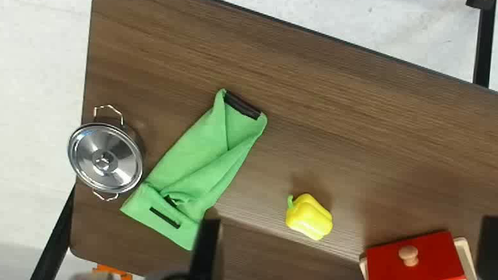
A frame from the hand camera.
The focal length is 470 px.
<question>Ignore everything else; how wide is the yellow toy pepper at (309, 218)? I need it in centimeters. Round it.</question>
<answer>Looks like 7 centimeters.</answer>
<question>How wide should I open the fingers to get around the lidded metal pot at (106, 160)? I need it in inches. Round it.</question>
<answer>About 4 inches across.</answer>
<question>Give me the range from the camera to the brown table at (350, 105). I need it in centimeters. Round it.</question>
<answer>About 57 centimeters from the camera.</answer>
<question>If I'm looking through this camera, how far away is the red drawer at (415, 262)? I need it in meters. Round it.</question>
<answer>It's roughly 0.62 meters from the lens.</answer>
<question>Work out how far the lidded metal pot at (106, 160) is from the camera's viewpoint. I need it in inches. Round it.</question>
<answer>Estimated at 24 inches.</answer>
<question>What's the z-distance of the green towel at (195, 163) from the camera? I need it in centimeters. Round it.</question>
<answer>Its depth is about 62 centimeters.</answer>
